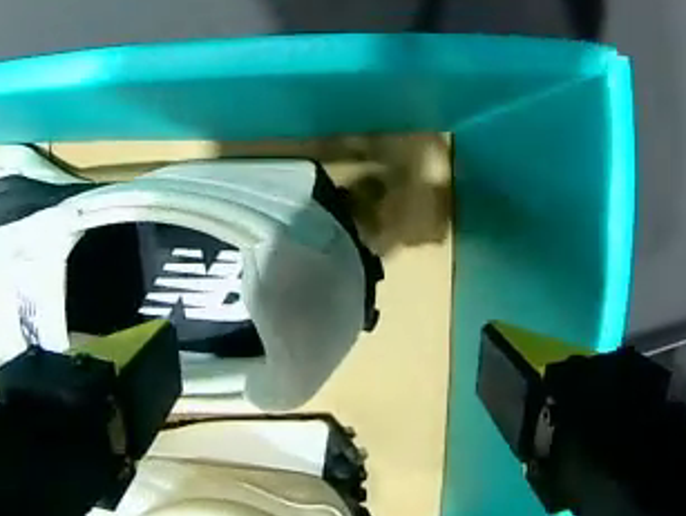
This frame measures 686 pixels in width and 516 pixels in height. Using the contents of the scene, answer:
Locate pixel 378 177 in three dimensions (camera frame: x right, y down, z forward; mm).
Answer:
(17, -39, 229)

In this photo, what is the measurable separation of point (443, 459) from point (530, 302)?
16.5cm

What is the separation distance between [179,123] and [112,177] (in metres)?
0.083

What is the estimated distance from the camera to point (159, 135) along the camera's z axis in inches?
7.74

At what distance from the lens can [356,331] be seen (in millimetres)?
152

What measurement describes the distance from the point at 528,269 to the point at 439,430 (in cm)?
15.2

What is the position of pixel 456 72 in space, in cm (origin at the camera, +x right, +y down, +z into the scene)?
(2.4, -3.8, 9.1)

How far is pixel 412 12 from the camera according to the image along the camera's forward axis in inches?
8.47

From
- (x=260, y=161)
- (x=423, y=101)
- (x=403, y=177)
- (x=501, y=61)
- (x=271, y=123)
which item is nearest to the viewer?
(x=501, y=61)

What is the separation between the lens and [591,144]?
10.6 centimetres

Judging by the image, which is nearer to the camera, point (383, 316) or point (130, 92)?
point (130, 92)

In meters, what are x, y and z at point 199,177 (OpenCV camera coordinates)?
(-0.054, -0.029, 0.171)

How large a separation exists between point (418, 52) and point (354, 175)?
13.9 cm

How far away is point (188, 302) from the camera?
0.620 ft

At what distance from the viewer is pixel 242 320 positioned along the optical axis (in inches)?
7.47

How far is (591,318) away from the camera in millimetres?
115

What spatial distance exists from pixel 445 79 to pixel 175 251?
134 mm

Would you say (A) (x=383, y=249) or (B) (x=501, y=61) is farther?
(A) (x=383, y=249)

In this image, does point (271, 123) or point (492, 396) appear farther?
point (271, 123)

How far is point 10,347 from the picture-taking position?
132 mm

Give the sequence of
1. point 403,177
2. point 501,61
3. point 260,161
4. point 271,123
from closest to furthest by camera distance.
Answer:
1. point 501,61
2. point 271,123
3. point 260,161
4. point 403,177

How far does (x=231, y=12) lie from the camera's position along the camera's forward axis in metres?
0.210

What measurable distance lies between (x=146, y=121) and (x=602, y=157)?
14.7cm
